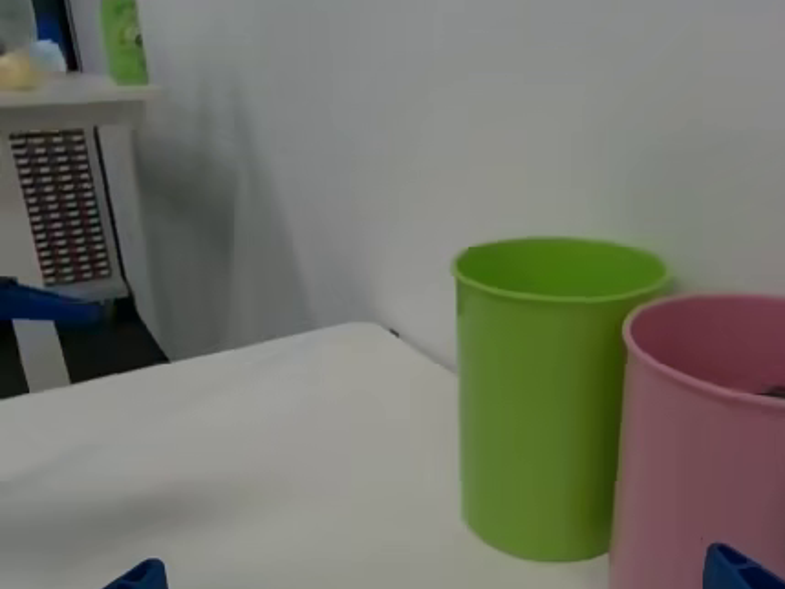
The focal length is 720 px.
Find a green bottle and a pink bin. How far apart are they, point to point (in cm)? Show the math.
Green bottle: pixel (123, 26), depth ~ 130.9 cm
Pink bin: pixel (741, 511), depth ~ 36.7 cm
Gap across the image ~ 101.1 cm
Depth gap = 130.9 - 36.7 = 94.2 cm
Distance = sqrt(gap across the image**2 + depth gap**2) = sqrt(101.1**2 + 94.2**2) = 138.2 cm
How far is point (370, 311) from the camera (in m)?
1.091
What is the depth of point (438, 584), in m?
0.548
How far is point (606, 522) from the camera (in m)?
0.561
